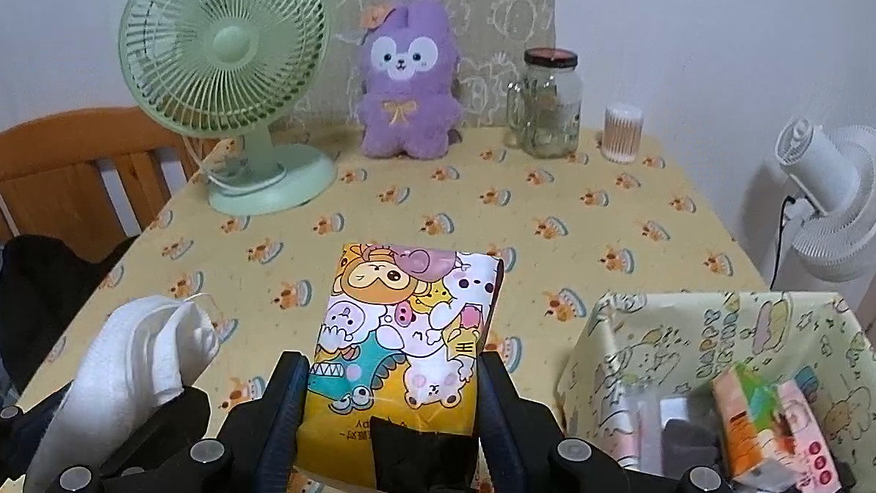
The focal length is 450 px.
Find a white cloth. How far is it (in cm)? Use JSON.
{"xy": [154, 346], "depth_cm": 10.8}
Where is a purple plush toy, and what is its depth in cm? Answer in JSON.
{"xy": [407, 61], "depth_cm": 55.1}
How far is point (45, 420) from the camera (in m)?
0.10
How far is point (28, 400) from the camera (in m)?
0.30
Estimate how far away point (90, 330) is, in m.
0.37
